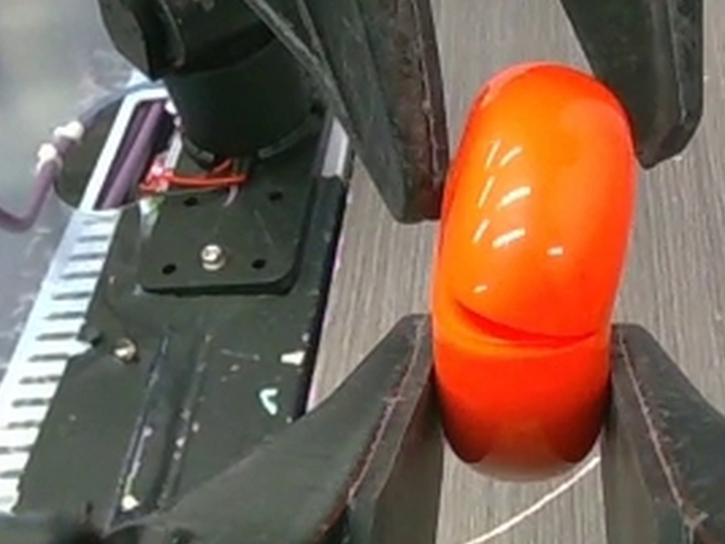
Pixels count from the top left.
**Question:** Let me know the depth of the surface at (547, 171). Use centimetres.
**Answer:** 11.4 centimetres

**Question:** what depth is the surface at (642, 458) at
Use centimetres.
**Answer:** 9.2 centimetres

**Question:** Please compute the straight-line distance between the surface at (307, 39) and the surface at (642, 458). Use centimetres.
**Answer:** 8.4 centimetres

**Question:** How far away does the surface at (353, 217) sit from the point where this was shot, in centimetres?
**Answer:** 48.6 centimetres

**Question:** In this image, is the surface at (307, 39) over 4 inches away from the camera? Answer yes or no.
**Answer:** yes

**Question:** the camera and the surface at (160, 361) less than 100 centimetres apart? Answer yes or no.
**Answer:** yes

